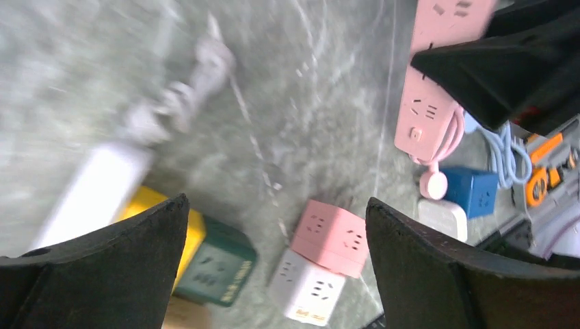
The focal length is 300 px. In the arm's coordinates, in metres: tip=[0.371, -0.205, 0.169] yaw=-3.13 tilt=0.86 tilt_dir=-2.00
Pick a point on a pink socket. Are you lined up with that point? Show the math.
Pink socket: at (329, 241)
Going straight down, the gripper lands at: (212, 164)
Offset right in the image ~ 0.099 m
Offset up in the image ~ -0.074 m
Image right, in the arm's axes = (cos(yaw), sin(yaw)) = (cos(-3.13), sin(-3.13)) = (-1.000, -0.012)
Image up, in the arm's axes = (-sin(yaw), cos(yaw)) = (0.012, -1.000)
Move = offset right * image right + offset up * image up = 0.099 * (-1.000, -0.012) + (-0.074) * (0.012, -1.000) = (-0.100, 0.073) m
Goal = tip + move = (0.371, -0.205) + (-0.100, 0.073) = (0.271, -0.132) m
Length of the move = sqrt((-0.100)**2 + 0.073**2) = 0.124 m
Lined up (within 0.02 m)? 0.124 >= 0.02, so no
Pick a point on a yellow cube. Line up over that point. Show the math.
Yellow cube: at (148, 198)
Going straight down, the gripper lands at: (212, 164)
Offset right in the image ~ -0.058 m
Offset up in the image ~ -0.018 m
Image right, in the arm's axes = (cos(yaw), sin(yaw)) = (cos(-3.13), sin(-3.13)) = (-1.000, -0.012)
Image up, in the arm's axes = (-sin(yaw), cos(yaw)) = (0.012, -1.000)
Move = offset right * image right + offset up * image up = -0.058 * (-1.000, -0.012) + (-0.018) * (0.012, -1.000) = (0.058, 0.019) m
Goal = tip + move = (0.371, -0.205) + (0.058, 0.019) = (0.429, -0.186) m
Length of the move = sqrt(0.058**2 + 0.019**2) = 0.061 m
Lined up before moving (within 0.02 m)? 0.061 >= 0.02, so no
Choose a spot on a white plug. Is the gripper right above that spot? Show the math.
White plug: at (305, 288)
Going straight down, the gripper lands at: (212, 164)
Offset right in the image ~ 0.077 m
Offset up in the image ~ -0.120 m
Image right, in the arm's axes = (cos(yaw), sin(yaw)) = (cos(-3.13), sin(-3.13)) = (-1.000, -0.012)
Image up, in the arm's axes = (-sin(yaw), cos(yaw)) = (0.012, -1.000)
Move = offset right * image right + offset up * image up = 0.077 * (-1.000, -0.012) + (-0.120) * (0.012, -1.000) = (-0.078, 0.119) m
Goal = tip + move = (0.371, -0.205) + (-0.078, 0.119) = (0.293, -0.086) m
Length of the move = sqrt((-0.078)**2 + 0.119**2) = 0.142 m
Lined up (within 0.02 m)? 0.142 >= 0.02, so no
